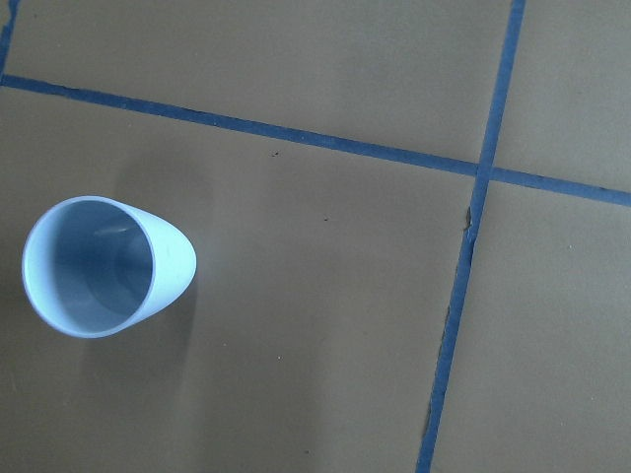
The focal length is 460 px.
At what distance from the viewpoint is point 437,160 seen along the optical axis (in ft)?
1.140

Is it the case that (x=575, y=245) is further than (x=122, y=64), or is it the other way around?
(x=122, y=64)

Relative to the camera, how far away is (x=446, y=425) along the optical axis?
339 mm

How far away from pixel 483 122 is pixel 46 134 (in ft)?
1.136

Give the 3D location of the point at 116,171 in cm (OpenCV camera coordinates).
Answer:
(-15.9, -5.0, 36.4)

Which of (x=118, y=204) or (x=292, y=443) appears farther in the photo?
(x=292, y=443)

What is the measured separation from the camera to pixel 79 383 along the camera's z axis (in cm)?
35.9

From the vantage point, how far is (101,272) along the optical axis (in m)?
0.325

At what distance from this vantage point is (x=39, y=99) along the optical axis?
371 millimetres

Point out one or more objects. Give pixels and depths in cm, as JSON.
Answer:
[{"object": "blue cup", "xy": [98, 264], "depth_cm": 32.3}]

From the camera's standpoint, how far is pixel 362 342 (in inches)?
13.61

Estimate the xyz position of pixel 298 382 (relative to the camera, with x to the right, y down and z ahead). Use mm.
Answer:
(-14, 113, 348)

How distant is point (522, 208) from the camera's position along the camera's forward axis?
1.122 feet

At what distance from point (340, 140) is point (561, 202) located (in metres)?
0.172

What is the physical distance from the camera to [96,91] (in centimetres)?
36.8

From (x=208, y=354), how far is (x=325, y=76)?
235 millimetres

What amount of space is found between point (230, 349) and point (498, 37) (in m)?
0.316
